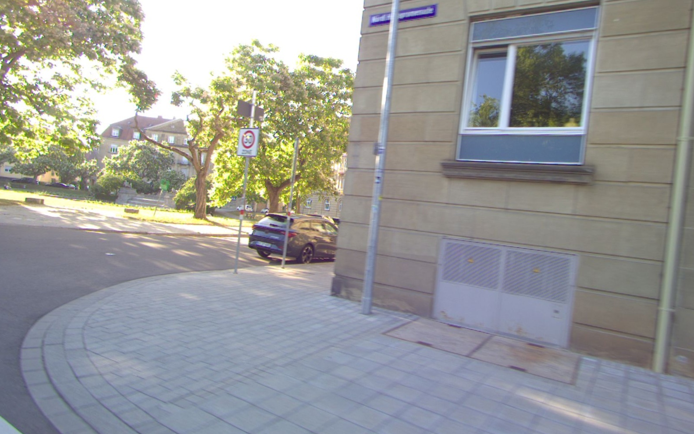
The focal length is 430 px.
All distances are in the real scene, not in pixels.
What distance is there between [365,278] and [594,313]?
3407 mm

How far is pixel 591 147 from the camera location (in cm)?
551

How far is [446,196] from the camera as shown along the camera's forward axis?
21.4ft

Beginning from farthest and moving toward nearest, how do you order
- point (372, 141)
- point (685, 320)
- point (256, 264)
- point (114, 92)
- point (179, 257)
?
point (114, 92), point (256, 264), point (179, 257), point (372, 141), point (685, 320)

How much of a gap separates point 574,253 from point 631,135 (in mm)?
1580

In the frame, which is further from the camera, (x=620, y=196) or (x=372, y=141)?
(x=372, y=141)

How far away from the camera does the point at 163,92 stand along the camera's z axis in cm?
2509

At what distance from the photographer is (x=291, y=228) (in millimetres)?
12746

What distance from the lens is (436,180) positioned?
261 inches

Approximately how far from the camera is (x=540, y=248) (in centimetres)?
578

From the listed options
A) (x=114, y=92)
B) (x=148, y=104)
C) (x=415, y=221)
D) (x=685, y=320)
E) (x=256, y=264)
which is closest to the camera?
(x=685, y=320)

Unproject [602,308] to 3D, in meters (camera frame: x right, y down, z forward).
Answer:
(3.24, 1.12, 5.30)

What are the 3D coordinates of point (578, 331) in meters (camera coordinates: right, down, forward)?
(3.01, 1.43, 5.43)

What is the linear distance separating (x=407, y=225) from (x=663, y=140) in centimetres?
354

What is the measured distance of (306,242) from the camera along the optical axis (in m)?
13.0

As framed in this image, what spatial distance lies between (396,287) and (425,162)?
1.96 meters

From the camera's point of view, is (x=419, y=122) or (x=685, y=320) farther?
(x=419, y=122)

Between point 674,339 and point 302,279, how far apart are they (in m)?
6.38

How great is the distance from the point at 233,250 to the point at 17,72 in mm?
19394

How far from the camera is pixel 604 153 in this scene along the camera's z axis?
17.7 ft

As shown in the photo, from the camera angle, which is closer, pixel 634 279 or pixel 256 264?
pixel 634 279

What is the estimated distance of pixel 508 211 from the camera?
604 cm

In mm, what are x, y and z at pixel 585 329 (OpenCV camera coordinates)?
(3077, 1398, 5401)
